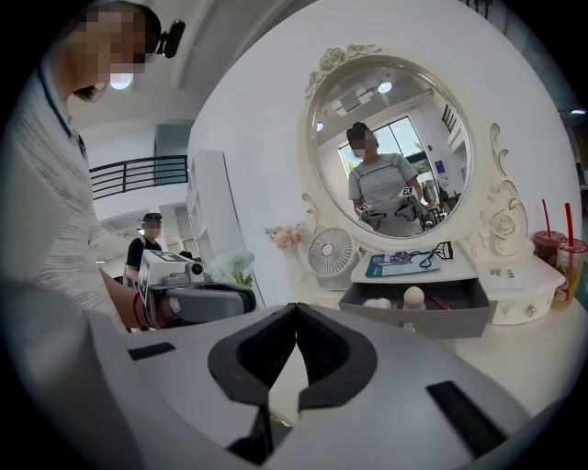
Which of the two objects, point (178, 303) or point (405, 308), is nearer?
point (178, 303)

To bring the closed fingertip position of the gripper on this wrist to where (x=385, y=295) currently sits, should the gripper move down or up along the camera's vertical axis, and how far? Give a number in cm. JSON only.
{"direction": "down", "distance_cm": 8.0}

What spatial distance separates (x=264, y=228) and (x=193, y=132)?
262.2 centimetres

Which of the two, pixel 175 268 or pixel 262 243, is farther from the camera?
pixel 262 243

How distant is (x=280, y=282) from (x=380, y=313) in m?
0.72

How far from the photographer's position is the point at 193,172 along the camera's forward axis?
3.225 feet

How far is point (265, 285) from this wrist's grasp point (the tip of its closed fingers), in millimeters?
992

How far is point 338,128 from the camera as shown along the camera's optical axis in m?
0.40

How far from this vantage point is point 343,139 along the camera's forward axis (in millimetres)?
413

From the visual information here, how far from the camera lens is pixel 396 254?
0.30 meters

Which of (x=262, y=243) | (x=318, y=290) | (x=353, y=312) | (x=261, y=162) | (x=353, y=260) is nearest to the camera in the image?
(x=353, y=312)

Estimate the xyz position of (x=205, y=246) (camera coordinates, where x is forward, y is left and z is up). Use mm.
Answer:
(1340, 985, -109)

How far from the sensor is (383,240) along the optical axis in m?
0.35

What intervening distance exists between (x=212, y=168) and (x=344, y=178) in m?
1.05

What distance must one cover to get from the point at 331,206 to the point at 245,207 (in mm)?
683

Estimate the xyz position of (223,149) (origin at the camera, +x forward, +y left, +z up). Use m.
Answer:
(1.015, 0.637, 0.767)

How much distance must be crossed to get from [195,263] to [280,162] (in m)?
0.59

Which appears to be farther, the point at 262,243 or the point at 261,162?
the point at 262,243

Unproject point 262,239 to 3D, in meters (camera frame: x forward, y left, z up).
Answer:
(0.867, 0.218, -0.017)

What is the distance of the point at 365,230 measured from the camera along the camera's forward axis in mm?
400

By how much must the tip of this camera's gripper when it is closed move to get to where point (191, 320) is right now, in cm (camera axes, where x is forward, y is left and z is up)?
(0.1, 9.9, -3.2)

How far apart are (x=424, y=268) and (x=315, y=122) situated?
0.55m

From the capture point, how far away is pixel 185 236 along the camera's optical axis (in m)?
3.21

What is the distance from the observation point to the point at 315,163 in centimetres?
45.4

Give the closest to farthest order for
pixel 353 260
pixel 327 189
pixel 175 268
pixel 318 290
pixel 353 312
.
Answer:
pixel 175 268 → pixel 353 312 → pixel 353 260 → pixel 318 290 → pixel 327 189

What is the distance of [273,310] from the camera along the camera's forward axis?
9.7 centimetres

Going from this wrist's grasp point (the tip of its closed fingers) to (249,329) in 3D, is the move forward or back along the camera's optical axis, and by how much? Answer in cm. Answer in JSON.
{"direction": "back", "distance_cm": 4.2}
